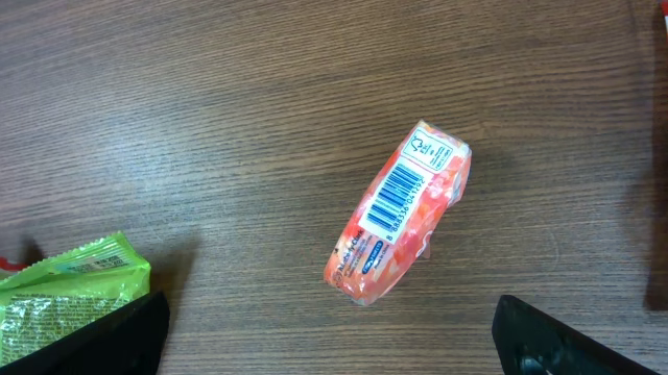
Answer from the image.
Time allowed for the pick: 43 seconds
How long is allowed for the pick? The pick is allowed 43 seconds.
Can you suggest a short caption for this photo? Shiny wrapped packet on a wood-grain surface
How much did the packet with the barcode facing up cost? I can't tell from the photo what the packet cost.
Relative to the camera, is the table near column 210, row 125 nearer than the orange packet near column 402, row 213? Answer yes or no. No
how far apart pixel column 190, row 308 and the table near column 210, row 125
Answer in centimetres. approx 11.0 cm
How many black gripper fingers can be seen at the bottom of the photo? Two black gripper fingers can be seen.
